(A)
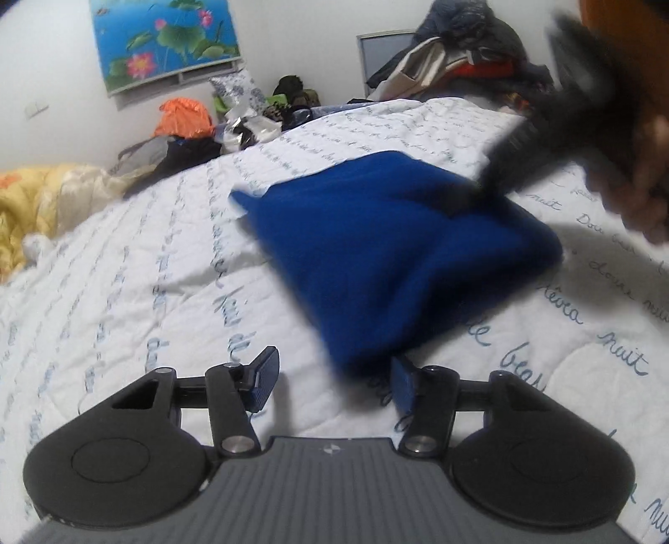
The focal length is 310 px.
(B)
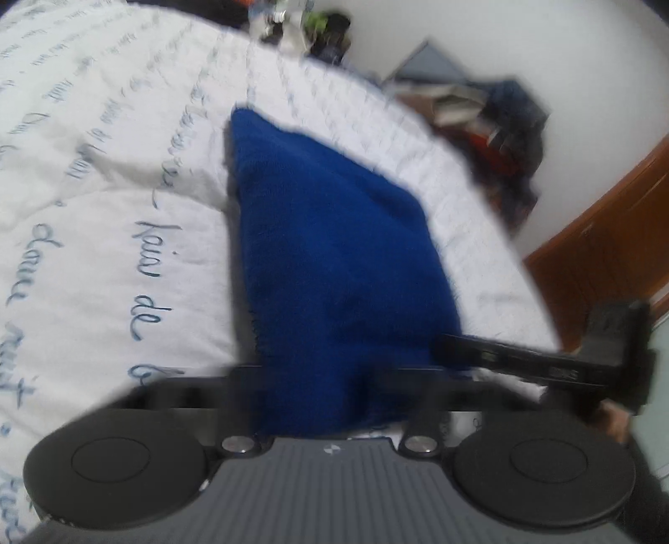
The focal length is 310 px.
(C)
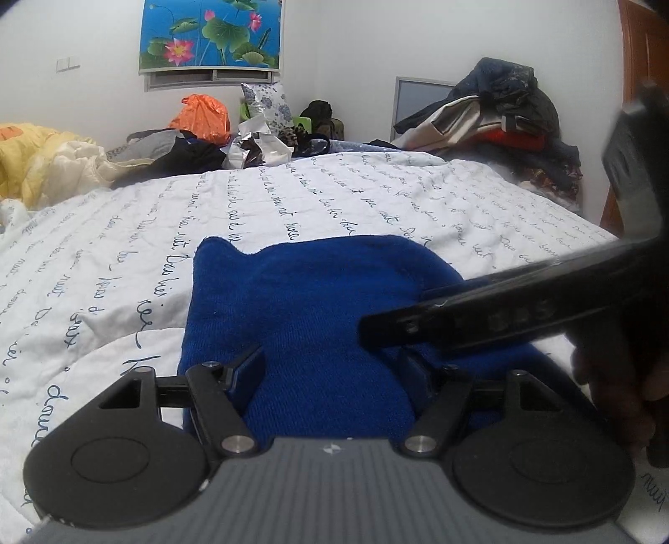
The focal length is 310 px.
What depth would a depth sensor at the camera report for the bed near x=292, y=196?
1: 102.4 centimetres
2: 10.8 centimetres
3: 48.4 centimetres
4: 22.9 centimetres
3
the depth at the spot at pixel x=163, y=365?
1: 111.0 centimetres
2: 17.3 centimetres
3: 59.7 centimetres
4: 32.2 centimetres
2
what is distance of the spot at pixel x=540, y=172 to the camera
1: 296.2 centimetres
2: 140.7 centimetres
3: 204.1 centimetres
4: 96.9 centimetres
2
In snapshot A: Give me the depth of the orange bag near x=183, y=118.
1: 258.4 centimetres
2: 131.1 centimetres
2
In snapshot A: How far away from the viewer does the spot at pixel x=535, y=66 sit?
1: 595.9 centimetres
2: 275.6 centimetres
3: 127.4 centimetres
3
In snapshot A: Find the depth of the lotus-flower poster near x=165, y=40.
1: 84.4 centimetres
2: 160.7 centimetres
2
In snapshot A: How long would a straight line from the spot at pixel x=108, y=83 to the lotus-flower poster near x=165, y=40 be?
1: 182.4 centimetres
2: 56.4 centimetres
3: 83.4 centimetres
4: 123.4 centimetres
2
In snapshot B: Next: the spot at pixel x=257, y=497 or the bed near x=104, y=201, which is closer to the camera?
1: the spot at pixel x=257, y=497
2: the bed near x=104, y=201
1
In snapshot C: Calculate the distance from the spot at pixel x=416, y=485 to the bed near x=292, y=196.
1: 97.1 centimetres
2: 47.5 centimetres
2
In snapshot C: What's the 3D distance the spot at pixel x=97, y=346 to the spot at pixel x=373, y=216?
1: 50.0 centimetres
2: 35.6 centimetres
2
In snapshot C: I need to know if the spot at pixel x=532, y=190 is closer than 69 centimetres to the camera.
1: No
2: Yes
1
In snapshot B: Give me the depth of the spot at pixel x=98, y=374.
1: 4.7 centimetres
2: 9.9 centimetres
2
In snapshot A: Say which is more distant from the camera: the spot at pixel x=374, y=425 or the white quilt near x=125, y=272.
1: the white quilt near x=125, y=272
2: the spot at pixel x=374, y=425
1
